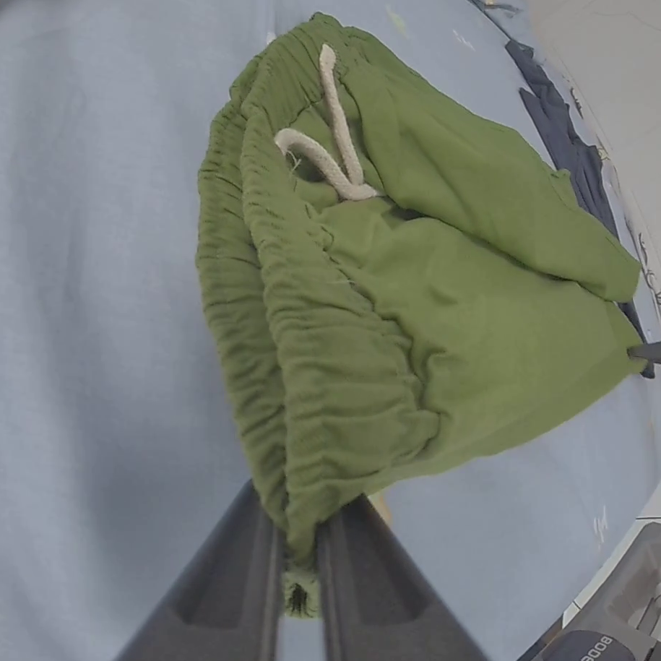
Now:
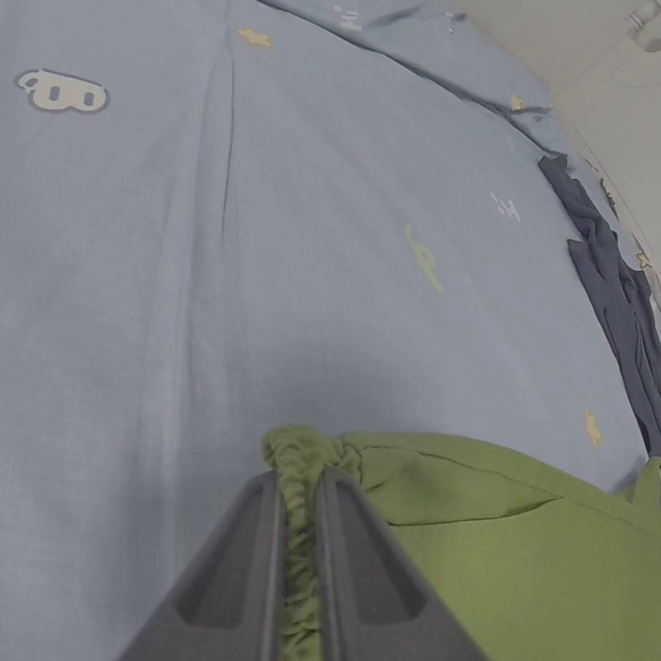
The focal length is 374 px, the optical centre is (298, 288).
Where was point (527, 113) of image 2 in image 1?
[499, 8]
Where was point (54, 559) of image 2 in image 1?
[216, 12]
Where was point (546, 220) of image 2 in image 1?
[501, 68]
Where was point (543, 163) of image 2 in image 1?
[509, 46]
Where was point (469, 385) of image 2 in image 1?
[423, 75]
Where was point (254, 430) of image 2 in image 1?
[305, 19]
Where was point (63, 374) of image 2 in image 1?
out of view
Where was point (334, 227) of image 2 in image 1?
out of view
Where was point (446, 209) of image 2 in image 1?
[415, 15]
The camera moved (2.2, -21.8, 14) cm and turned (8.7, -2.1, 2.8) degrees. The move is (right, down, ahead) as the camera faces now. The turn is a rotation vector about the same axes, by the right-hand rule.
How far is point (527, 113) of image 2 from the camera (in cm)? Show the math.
In image 1: (499, 8)
Lens distortion: too large to triangulate
Depth ≈ 59.6 cm
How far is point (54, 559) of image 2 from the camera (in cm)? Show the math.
In image 1: (216, 12)
Lens distortion: too large to triangulate
Depth ≈ 8.4 cm
